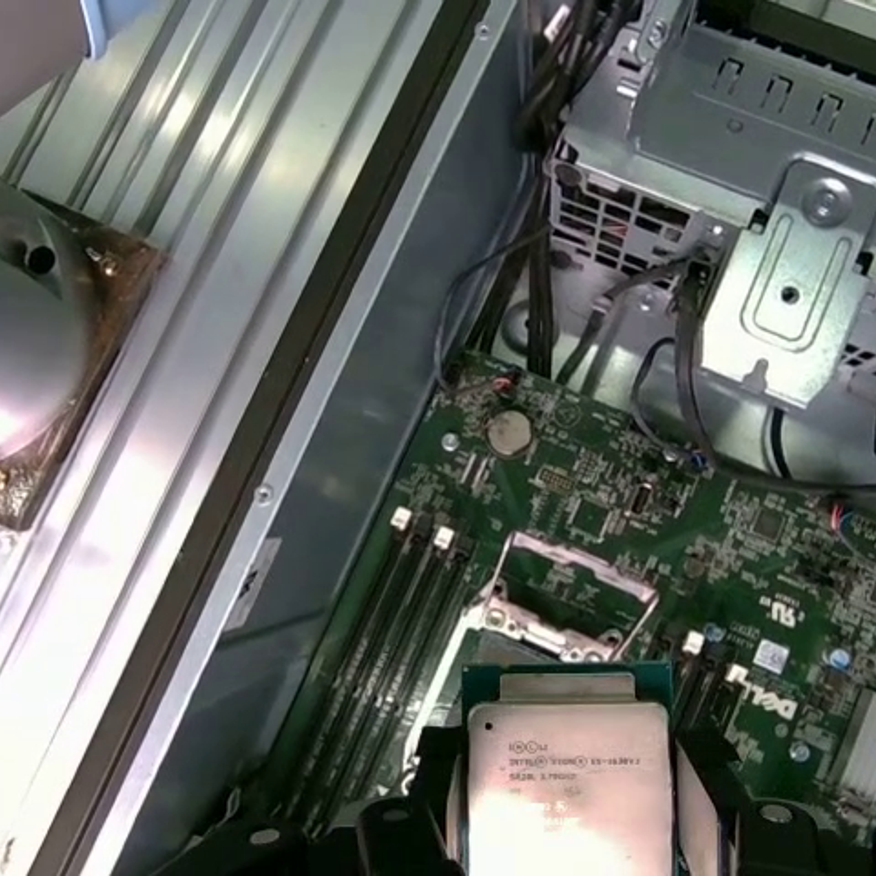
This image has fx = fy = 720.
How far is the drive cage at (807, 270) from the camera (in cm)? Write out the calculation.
True span ~ 12.1 cm
Opposite edges: (763, 396), (873, 84)
Span in the image = sqrt((873 - 763)**2 + (396 - 84)**2) = 331 px
Depth = focal length * true span / span in the image = 720 * 12.1 / 331 = 26.3 cm
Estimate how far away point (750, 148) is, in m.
0.258
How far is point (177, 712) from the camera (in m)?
0.177
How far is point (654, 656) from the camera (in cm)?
31.4
